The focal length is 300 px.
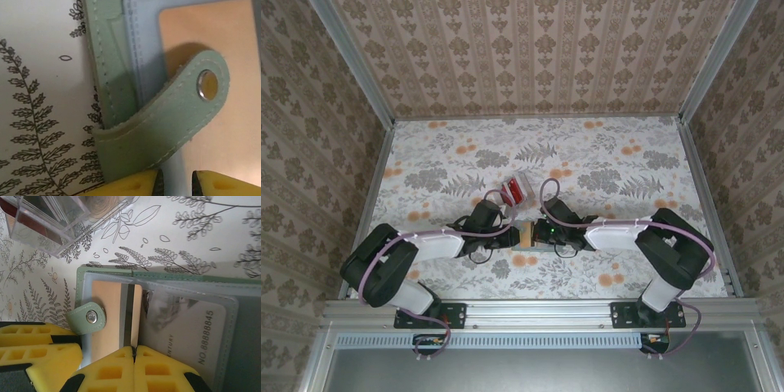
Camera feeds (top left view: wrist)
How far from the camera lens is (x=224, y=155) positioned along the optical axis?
4.17 inches

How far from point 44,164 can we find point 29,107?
0.053ft

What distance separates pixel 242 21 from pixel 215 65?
0.02 m

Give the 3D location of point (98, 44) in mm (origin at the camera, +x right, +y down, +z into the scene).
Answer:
(-9, -16, 88)

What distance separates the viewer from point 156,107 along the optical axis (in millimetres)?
87

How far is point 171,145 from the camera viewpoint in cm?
9.1

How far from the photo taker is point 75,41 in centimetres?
8.7

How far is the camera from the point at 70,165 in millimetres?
91

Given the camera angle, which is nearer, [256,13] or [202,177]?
[202,177]

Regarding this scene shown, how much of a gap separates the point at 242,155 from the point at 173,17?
0.06 m

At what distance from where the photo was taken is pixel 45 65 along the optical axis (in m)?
0.08

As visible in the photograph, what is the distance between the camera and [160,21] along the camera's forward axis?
0.306ft

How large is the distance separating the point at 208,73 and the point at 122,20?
0.104 feet

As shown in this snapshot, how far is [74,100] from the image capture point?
0.292 feet

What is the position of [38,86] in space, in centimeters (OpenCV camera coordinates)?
(-2.4, -0.3, 8.4)

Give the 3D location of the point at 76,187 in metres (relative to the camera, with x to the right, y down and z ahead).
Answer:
(-0.015, 0.026, 0.092)

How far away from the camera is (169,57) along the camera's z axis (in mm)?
95

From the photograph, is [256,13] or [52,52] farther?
[256,13]

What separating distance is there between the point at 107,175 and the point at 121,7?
0.163 feet
